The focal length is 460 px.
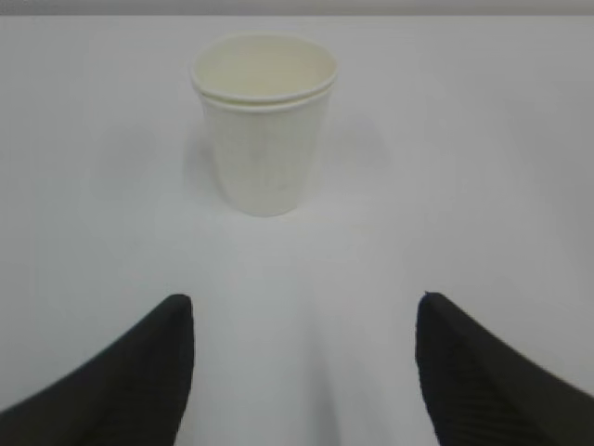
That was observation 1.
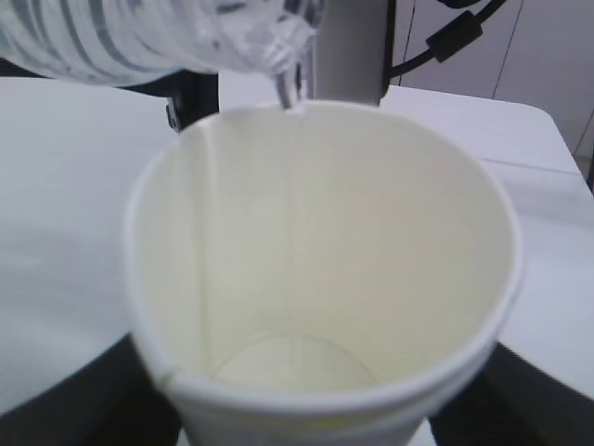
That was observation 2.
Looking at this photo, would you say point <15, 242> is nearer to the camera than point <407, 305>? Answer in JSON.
{"result": false}
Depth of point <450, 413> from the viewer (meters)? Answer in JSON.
{"result_m": 0.090}
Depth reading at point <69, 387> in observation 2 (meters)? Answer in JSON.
{"result_m": 0.077}
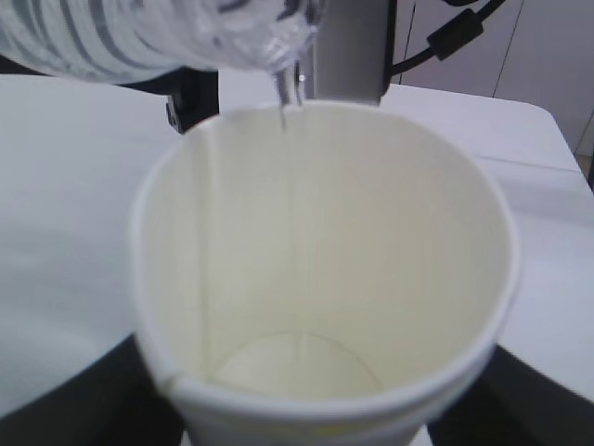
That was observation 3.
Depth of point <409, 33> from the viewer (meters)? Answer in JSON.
{"result_m": 1.593}
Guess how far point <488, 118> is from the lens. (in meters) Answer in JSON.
{"result_m": 0.438}
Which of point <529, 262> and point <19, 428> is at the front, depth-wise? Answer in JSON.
{"result": "point <19, 428>"}
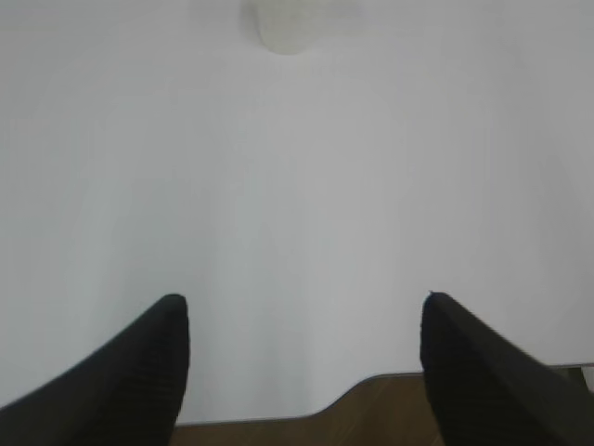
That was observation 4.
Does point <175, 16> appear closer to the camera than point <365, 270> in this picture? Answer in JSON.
{"result": false}
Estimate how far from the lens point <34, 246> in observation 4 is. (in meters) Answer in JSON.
{"result_m": 0.360}
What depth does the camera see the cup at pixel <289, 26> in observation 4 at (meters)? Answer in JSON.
{"result_m": 0.420}
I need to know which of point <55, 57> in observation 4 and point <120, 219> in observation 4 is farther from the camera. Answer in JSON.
{"result": "point <55, 57> in observation 4"}
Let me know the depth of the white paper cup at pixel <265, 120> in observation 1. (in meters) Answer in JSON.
{"result_m": 0.214}
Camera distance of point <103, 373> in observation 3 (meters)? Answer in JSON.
{"result_m": 0.081}
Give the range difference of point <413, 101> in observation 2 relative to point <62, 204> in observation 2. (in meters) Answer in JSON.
{"result_m": 0.177}
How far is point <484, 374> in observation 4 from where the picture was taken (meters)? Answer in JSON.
{"result_m": 0.084}
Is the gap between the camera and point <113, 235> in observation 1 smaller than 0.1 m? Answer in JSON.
{"result": false}
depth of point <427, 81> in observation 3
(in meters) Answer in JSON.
{"result_m": 1.549}
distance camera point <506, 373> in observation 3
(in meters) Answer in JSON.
{"result_m": 0.080}
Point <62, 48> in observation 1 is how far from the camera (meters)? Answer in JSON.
{"result_m": 0.401}
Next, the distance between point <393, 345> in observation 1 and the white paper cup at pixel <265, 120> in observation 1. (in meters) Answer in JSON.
{"result_m": 0.121}
